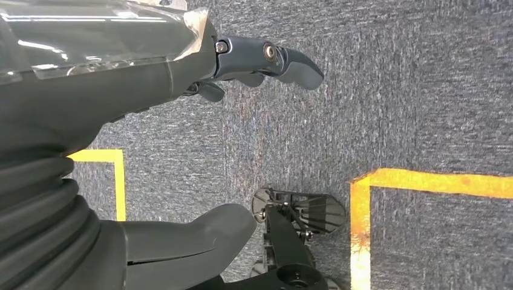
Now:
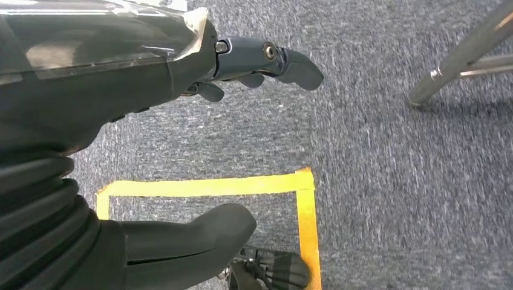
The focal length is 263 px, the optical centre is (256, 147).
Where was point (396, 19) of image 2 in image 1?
out of view
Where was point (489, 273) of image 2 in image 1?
out of view
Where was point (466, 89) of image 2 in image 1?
out of view
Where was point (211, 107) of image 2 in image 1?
hidden
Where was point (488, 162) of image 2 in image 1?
out of view
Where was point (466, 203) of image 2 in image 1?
out of view
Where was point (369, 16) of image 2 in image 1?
out of view
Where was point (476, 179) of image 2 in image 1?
out of view
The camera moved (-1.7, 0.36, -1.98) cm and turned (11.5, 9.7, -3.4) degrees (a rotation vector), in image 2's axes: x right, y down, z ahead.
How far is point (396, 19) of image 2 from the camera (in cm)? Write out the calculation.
In image 1: out of view, so can't triangulate
Depth ≈ 51.9 cm
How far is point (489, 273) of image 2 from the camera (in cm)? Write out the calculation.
In image 1: out of view, so can't triangulate
Depth ≈ 43.1 cm
